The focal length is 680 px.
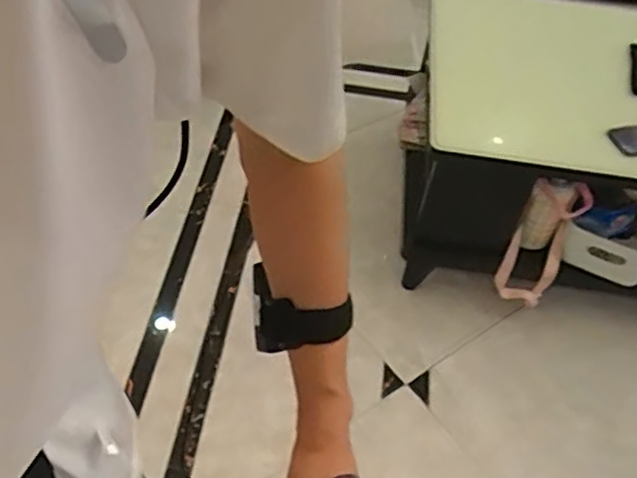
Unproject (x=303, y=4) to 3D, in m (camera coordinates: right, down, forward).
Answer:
(-0.006, -0.088, 0.257)

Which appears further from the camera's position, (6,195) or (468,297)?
(468,297)

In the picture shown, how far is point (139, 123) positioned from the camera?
0.245 metres

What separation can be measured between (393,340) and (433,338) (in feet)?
0.608

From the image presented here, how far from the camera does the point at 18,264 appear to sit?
225 mm

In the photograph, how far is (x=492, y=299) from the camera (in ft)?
5.340

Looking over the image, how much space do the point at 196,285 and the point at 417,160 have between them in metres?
0.649

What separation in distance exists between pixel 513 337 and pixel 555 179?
40.1 centimetres

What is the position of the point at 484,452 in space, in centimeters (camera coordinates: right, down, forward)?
(32.9, 42.6, 138.4)

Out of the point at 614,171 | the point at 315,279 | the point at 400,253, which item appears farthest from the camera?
the point at 400,253

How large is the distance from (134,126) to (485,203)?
53.19 inches

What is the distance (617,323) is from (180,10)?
1642 millimetres

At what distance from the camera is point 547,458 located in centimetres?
138.4

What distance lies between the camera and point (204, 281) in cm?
160.9

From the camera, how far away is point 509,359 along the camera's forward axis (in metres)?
1.570

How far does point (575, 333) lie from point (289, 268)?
135.4cm

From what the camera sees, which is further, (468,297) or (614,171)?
(468,297)

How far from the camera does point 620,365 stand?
156.2cm

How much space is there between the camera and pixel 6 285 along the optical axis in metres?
0.228

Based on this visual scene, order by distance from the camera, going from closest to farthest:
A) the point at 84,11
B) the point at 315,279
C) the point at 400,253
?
1. the point at 84,11
2. the point at 315,279
3. the point at 400,253

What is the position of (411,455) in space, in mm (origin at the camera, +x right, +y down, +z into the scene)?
(183, 427, 1358)

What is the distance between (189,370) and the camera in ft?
4.662

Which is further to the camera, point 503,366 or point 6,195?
point 503,366
